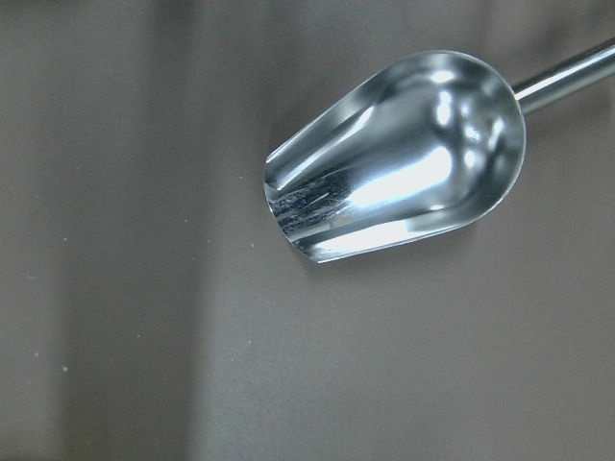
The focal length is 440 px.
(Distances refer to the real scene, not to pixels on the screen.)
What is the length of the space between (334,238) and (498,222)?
10.7cm

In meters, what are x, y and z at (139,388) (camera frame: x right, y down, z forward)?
(-0.108, 0.102, 0.284)

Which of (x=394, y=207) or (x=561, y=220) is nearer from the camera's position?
(x=394, y=207)

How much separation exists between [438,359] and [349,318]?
0.216 ft

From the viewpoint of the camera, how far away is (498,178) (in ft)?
0.803

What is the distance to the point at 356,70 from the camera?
0.270 m

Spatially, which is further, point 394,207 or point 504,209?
point 504,209

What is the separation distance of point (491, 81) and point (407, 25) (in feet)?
0.221

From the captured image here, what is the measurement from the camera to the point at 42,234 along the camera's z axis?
27.1 cm

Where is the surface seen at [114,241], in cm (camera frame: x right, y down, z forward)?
(-11.9, 0.8, 27.4)

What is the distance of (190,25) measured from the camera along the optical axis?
0.263 metres

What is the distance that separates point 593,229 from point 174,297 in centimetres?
27.2

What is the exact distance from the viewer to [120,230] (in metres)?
0.273

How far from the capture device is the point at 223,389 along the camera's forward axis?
0.940 feet

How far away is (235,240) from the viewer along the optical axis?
0.910 ft

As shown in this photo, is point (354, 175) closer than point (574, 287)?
Yes

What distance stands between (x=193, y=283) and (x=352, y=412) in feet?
0.438

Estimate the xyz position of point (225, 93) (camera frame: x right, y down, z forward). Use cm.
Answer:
(-5.0, -8.2, 26.8)

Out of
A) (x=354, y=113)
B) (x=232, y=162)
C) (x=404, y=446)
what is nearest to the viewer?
(x=354, y=113)

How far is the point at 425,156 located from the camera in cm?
25.4

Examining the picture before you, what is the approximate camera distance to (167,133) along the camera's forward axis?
0.881ft

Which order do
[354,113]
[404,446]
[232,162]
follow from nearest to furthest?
1. [354,113]
2. [232,162]
3. [404,446]

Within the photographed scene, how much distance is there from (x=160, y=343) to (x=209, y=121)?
14.2 centimetres
